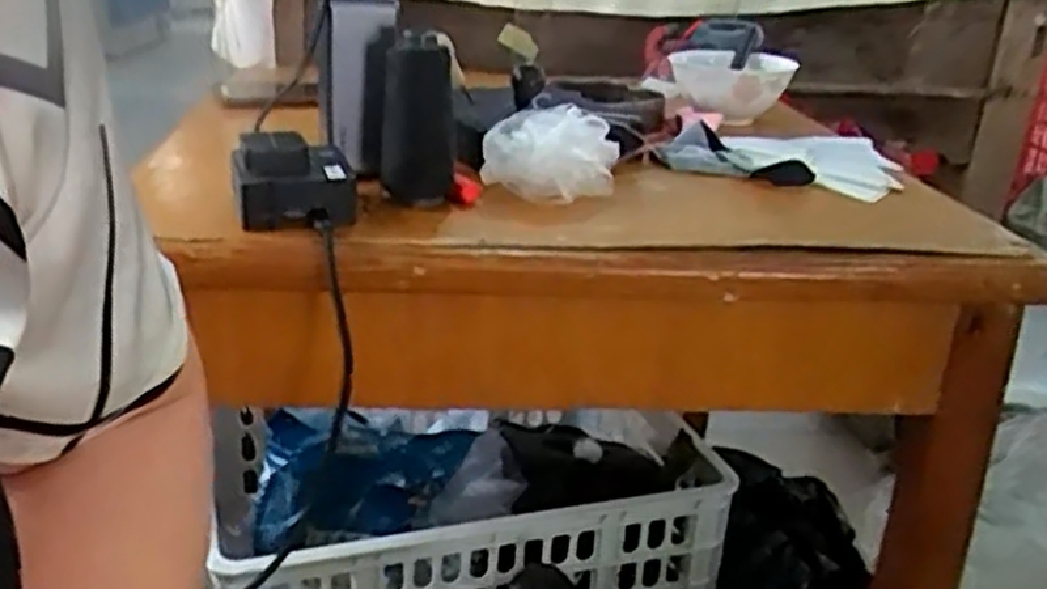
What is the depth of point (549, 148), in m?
0.65
